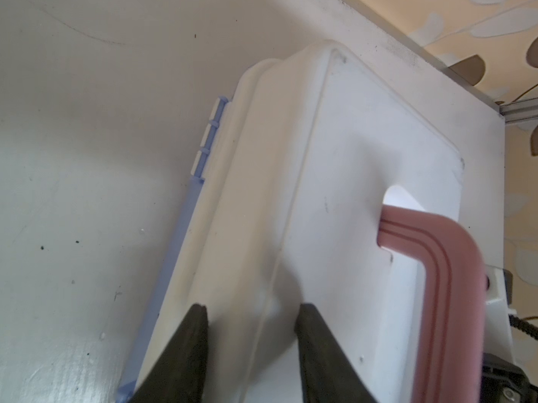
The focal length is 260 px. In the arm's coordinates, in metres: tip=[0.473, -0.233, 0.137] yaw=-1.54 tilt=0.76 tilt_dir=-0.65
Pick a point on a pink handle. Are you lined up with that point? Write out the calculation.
Pink handle: pixel (425, 235)
Spot straight below the gripper: (251, 321)
Gap right in the picture ~ 0.052 m
Gap up in the picture ~ 0.029 m
Picture right, in the arm's axes = (cos(yaw), sin(yaw)) = (cos(-1.54), sin(-1.54)) = (0.031, -1.000)
Picture up, in the arm's axes = (-sin(yaw), cos(yaw)) = (1.000, 0.031)
Move = gap right * picture right + gap up * picture up = 0.052 * (0.031, -1.000) + 0.029 * (1.000, 0.031) = (0.031, -0.051) m
New position = tip + move = (0.473, -0.233) + (0.031, -0.051) = (0.504, -0.284) m
Distance to move = sqrt(0.031**2 + (-0.051)**2) = 0.060 m
Lined up (within 0.02 m)? 0.060 >= 0.02, so no
